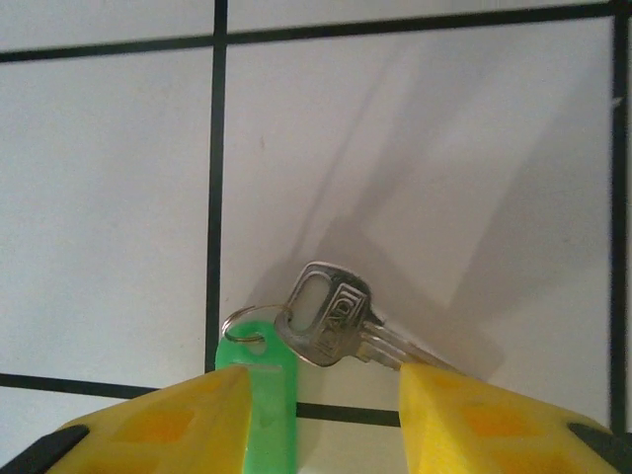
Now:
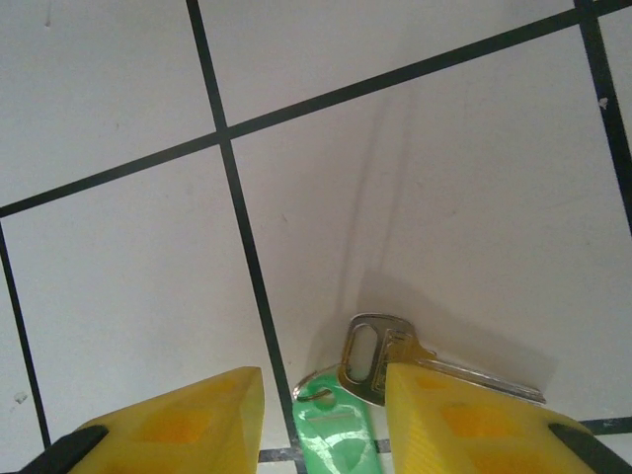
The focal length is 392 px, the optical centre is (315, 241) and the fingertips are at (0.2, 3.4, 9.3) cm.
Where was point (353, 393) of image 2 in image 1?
[289, 346]
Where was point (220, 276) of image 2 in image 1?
[176, 193]
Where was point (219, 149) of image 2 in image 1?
[212, 54]
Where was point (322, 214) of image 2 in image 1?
[304, 149]
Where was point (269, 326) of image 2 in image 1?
[214, 256]
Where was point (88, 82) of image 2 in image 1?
out of view
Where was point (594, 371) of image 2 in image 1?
[540, 368]
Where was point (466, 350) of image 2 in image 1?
[417, 323]
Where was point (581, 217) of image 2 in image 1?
[565, 213]
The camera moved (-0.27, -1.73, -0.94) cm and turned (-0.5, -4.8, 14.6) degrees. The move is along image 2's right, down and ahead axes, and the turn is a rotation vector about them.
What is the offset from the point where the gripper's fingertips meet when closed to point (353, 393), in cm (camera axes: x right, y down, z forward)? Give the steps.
Match in image 1: (289, 346)
Lens distortion: small
With the camera's turn undone = (289, 346) rotated by (0.5, 4.8, -14.6) degrees = (348, 341)
Disparity in y = 341 - 393 = -52 px
Pixels from centre = 341 - 241 = 100 px
Depth = (focal length × move down - pixels from centre × move ahead) / disparity = (392 × (-1.73) - 100 × (-0.94)) / (-52) = (-678.16 - (-94)) / (-52) = -584.16 / (-52) = 11.2 cm
Right of the camera = (x - centre x) × depth / focal length = (353 - 315) × 11.2 / 392 = 1.1 cm
Down from the camera = (y - centre y) × depth / focal length = (393 - 241) × 11.2 / 392 = 4.3 cm
Offset = (right, down, depth) - fingertips = (1.1, 4.3, 11.2) - (0.2, 3.4, 9.3) = (0.9, 0.9, 1.9) cm
Between the fingers? maybe
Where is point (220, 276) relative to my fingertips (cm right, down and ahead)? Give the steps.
Match in image 1: (176, 193)
Lens distortion: small
With the camera's turn undone = (176, 193) rotated by (0.5, 4.8, -14.6) degrees = (204, 222)
Disparity in y = 222 - 276 = -54 px
Pixels from centre = 222 - 241 = -19 px
Depth = (focal length × move down - pixels from centre × move ahead) / disparity = (392 × (-1.73) - (-19) × (-0.94)) / (-54) = (-678.16 - 17.86) / (-54) = -696.02 / (-54) = 12.9 cm
Right of the camera = (x - centre x) × depth / focal length = (220 - 315) × 12.9 / 392 = -3.1 cm
Down from the camera = (y - centre y) × depth / focal length = (276 - 241) × 12.9 / 392 = 1.2 cm
Offset = (right, down, depth) - fingertips = (-3.1, 1.2, 12.9) - (0.2, 3.4, 9.3) = (-3.3, -2.2, 3.6) cm
Between the fingers? no
